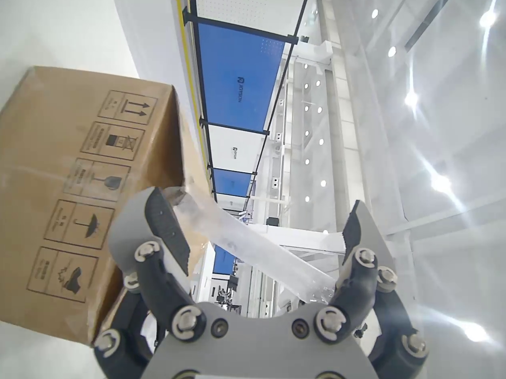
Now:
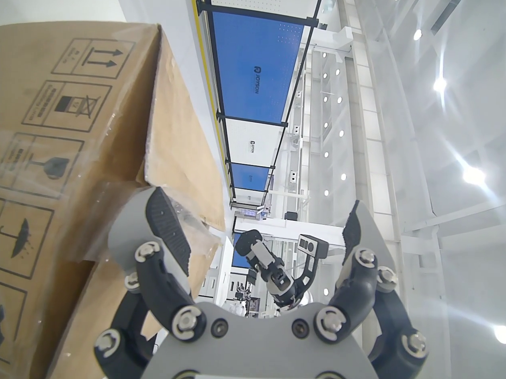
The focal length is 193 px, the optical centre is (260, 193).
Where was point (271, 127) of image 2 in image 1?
[254, 134]
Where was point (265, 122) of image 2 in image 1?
[247, 129]
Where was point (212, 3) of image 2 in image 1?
[198, 14]
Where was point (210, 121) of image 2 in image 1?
[193, 127]
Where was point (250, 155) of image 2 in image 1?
[233, 161]
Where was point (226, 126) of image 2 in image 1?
[209, 132]
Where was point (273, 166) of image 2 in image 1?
[255, 172]
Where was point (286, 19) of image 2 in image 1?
[269, 36]
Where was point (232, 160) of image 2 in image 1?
[215, 165]
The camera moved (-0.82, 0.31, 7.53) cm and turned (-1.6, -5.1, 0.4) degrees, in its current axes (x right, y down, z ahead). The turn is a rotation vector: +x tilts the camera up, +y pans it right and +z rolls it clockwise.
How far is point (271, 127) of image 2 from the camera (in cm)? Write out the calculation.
Same point in image 1: (254, 134)
Lens distortion: small
Without the rotation = (254, 134) rotated by (1.6, 5.1, -0.4) degrees = (271, 128)
Shift in y = 128 − 127 = 1 px, too small to triangulate
Estimated depth ≈ 324.0 cm
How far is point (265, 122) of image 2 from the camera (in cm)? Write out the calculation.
Same point in image 1: (247, 129)
Lens distortion: small
Without the rotation = (247, 129) rotated by (1.6, 5.1, -0.4) degrees = (264, 123)
Shift in x = 264 − 265 = -1 px, too small to triangulate
Estimated depth ≈ 317.2 cm
